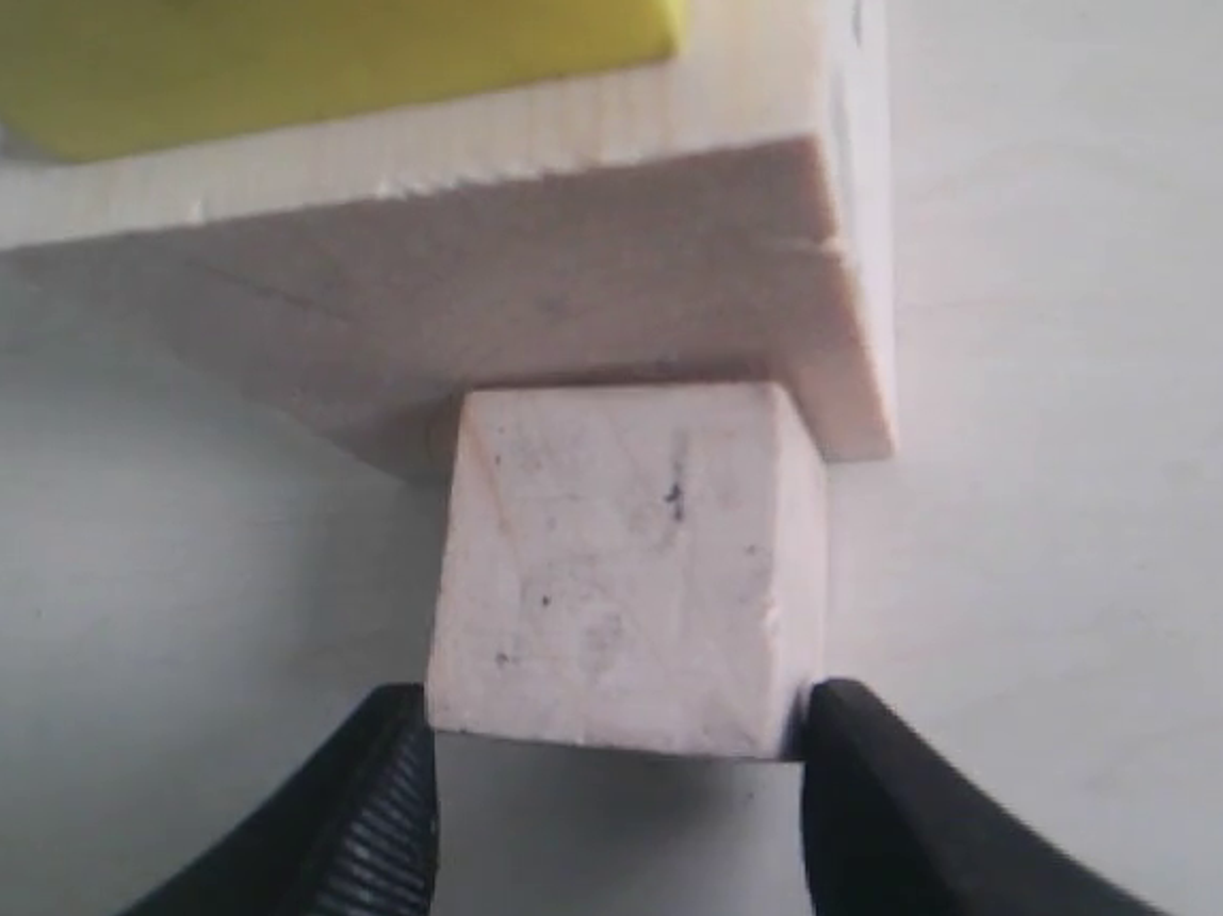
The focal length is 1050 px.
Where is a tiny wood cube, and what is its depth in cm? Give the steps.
Position in the image: (636, 591)
Endpoints: (622, 745), (641, 386)
Span in the image = sqrt((641 - 622)^2 + (745 - 386)^2) = 360 px
True span ≈ 3.8 cm
Distance from the camera = focal length * true span / span in the image = 1050 * 3.8 / 360 = 11.1 cm
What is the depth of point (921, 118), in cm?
16.0
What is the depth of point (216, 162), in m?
0.092
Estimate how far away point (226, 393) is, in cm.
19.1
